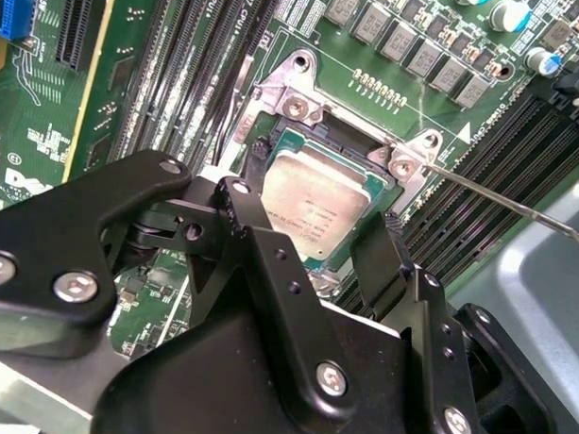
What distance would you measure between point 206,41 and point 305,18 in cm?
3.3

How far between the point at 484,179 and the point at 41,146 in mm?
175

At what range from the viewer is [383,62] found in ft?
0.412

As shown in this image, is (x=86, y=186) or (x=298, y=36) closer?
(x=86, y=186)

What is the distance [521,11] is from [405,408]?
0.115m

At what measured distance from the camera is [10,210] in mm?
68

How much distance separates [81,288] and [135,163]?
0.045 metres

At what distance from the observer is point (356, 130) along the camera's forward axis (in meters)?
0.139

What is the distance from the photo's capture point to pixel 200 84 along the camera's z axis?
0.130m

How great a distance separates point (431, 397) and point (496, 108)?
0.351 ft

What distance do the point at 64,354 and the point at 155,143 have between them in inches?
3.83

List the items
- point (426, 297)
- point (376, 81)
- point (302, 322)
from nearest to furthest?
point (302, 322)
point (426, 297)
point (376, 81)

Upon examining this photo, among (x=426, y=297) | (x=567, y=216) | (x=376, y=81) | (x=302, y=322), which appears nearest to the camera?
(x=302, y=322)

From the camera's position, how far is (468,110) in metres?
0.133

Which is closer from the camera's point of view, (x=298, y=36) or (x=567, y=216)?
(x=298, y=36)

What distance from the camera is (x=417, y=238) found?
0.164m

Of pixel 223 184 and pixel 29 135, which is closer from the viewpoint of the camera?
pixel 223 184

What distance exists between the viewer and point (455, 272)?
0.568 feet

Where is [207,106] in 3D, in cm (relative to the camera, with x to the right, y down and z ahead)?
(-2.9, -4.0, 13.4)

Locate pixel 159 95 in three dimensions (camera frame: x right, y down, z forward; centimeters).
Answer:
(-4.6, -4.3, 13.2)

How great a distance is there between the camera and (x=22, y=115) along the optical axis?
5.49 inches

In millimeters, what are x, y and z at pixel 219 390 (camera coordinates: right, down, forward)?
(-11, 28, 60)

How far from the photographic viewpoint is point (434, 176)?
0.149 meters
